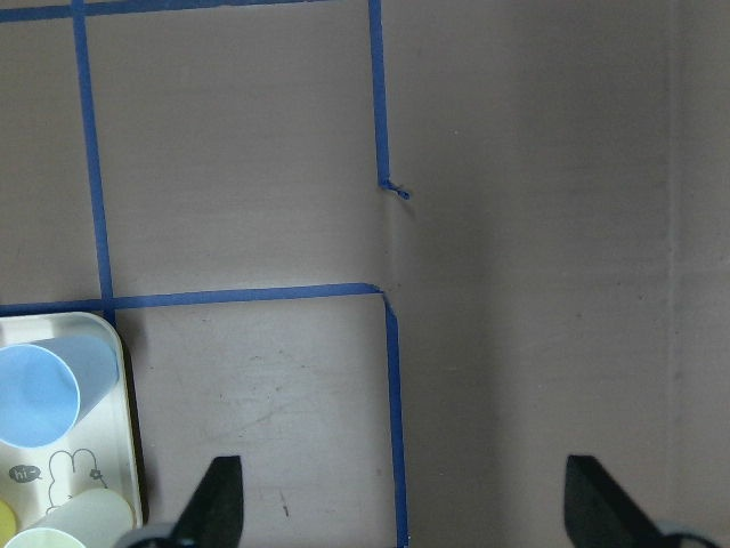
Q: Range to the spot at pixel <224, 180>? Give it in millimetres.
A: 439
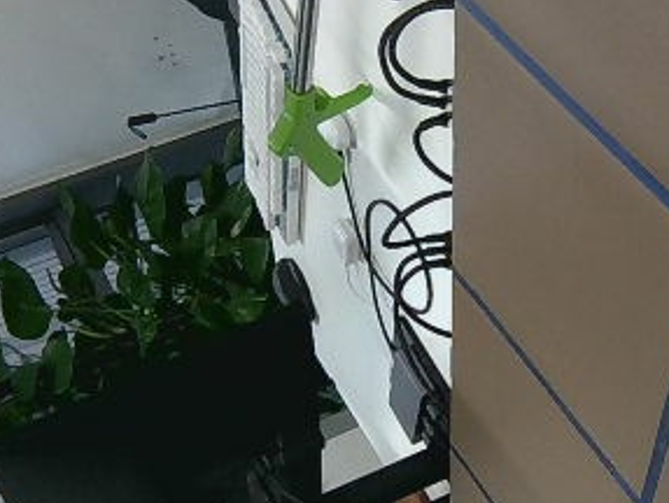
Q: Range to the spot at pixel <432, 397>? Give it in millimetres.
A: 1171
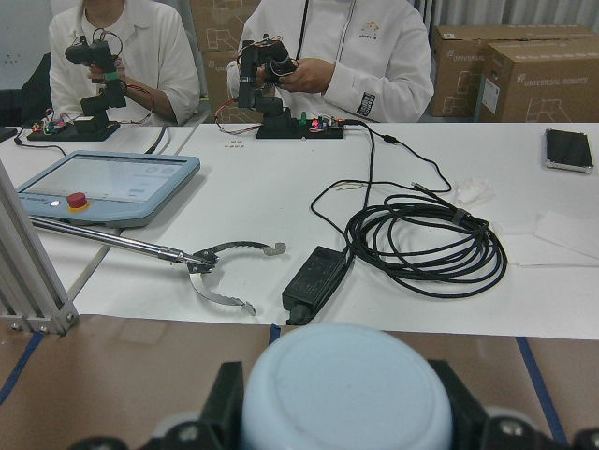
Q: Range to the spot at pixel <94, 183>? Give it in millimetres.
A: 790
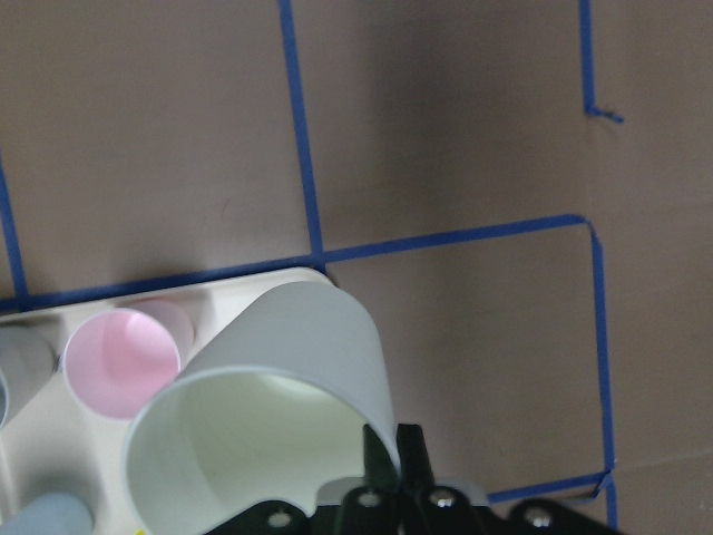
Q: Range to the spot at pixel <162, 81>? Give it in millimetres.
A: 401
